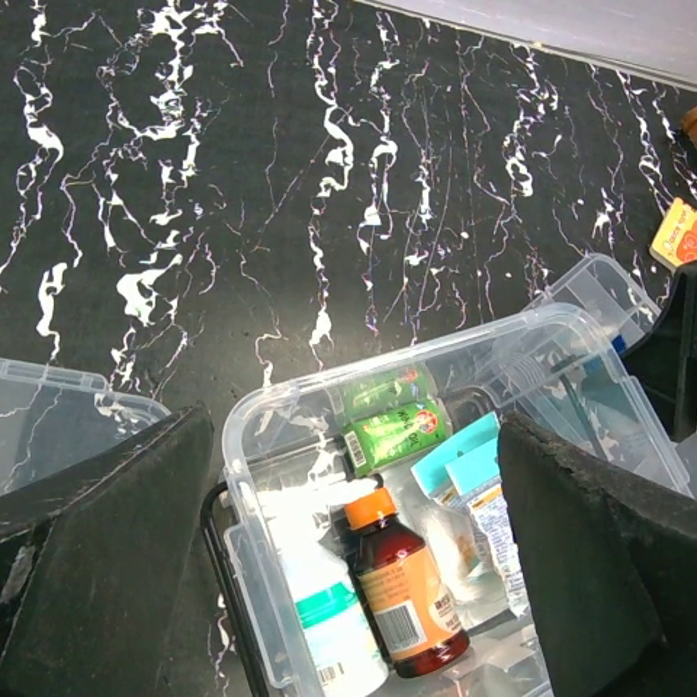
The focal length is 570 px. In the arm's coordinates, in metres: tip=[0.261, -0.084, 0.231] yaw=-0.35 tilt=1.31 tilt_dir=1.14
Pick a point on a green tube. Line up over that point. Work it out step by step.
Green tube: at (384, 439)
Going straight down, the gripper lands at: (253, 527)
Gap right in the picture ≈ 0.075 m
Gap up in the picture ≈ 0.054 m
Picture right, in the arm's axes = (cos(yaw), sin(yaw)) = (cos(-0.35), sin(-0.35)) = (0.939, -0.343)
Picture up, in the arm's axes = (-sin(yaw), cos(yaw)) = (0.343, 0.939)
Move = gap right × picture right + gap up × picture up = 0.075 × (0.939, -0.343) + 0.054 × (0.343, 0.939) = (0.089, 0.025) m
Goal = tip + move = (0.261, -0.084) + (0.089, 0.025) = (0.350, -0.059) m
Length of the move = √(0.089² + 0.025²) = 0.092 m
Lined up already (within 0.02 m)? 0.092 ≥ 0.02, so no
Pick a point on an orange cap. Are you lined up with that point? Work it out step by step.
Orange cap: at (373, 507)
Going straight down, the gripper lands at: (253, 527)
Gap right in the picture ≈ 0.065 m
Gap up in the picture ≈ 0.011 m
Picture right, in the arm's axes = (cos(yaw), sin(yaw)) = (cos(-0.35), sin(-0.35)) = (0.939, -0.343)
Picture up, in the arm's axes = (-sin(yaw), cos(yaw)) = (0.343, 0.939)
Move = gap right × picture right + gap up × picture up = 0.065 × (0.939, -0.343) + 0.011 × (0.343, 0.939) = (0.065, -0.012) m
Goal = tip + move = (0.261, -0.084) + (0.065, -0.012) = (0.326, -0.096) m
Length of the move = √(0.065² + (-0.012)²) = 0.066 m
Lined up (within 0.02 m)? 0.066 ≥ 0.02, so no
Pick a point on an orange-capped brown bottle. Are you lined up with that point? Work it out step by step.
Orange-capped brown bottle: at (413, 606)
Going straight down, the gripper lands at: (253, 527)
Gap right in the picture ≈ 0.084 m
Gap up in the picture ≈ -0.042 m
Picture right, in the arm's axes = (cos(yaw), sin(yaw)) = (cos(-0.35), sin(-0.35)) = (0.939, -0.343)
Picture up, in the arm's axes = (-sin(yaw), cos(yaw)) = (0.343, 0.939)
Move = gap right × picture right + gap up × picture up = 0.084 × (0.939, -0.343) + (-0.042) × (0.343, 0.939) = (0.064, -0.068) m
Goal = tip + move = (0.261, -0.084) + (0.064, -0.068) = (0.325, -0.152) m
Length of the move = √(0.064² + (-0.068)²) = 0.093 m
Lined up (within 0.02 m)? 0.093 ≥ 0.02, so no
